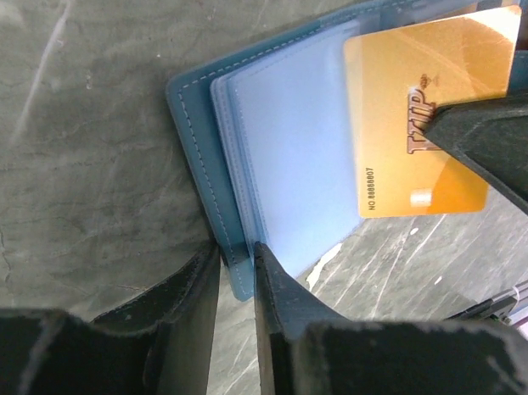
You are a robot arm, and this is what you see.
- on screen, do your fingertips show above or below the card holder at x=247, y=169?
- Below
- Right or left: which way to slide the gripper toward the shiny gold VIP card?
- Right
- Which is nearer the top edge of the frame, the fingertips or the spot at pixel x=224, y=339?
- The fingertips
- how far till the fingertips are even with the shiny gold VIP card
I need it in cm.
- About 4.3cm
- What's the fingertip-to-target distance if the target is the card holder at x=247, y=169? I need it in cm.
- About 3.5cm
